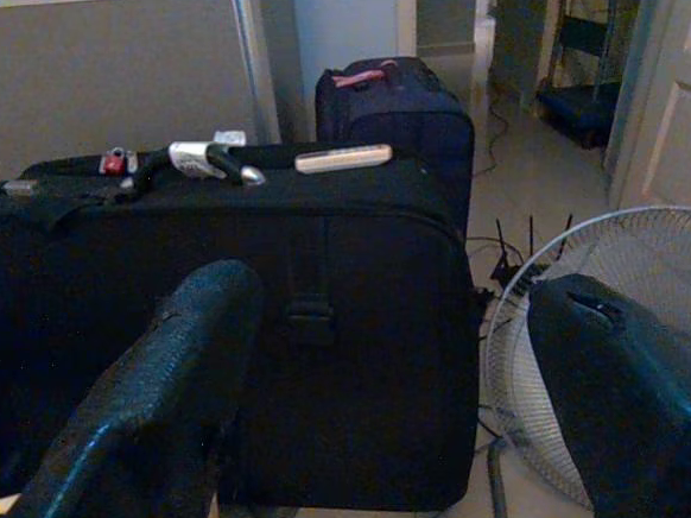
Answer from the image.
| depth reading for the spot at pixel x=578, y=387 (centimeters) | 8.1 |
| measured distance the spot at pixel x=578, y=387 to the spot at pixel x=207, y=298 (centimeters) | 6.4 |
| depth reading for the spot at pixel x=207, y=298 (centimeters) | 8.2 |
